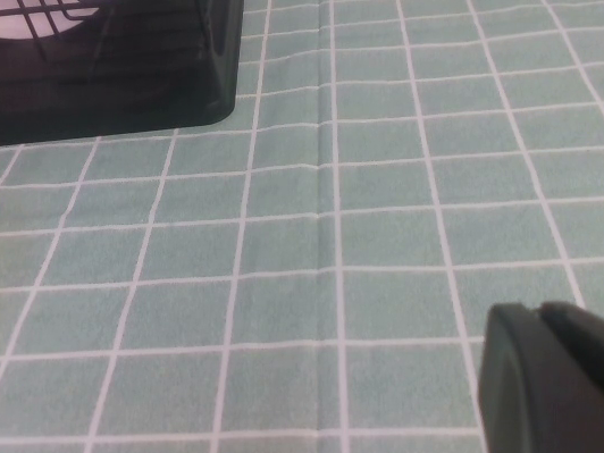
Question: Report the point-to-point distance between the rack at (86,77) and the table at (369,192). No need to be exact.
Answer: roughly 20 cm

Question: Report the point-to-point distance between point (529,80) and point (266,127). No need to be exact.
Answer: roughly 15 cm

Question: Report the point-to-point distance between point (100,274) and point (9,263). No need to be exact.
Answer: roughly 5 cm

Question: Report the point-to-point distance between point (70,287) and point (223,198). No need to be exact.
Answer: roughly 9 cm

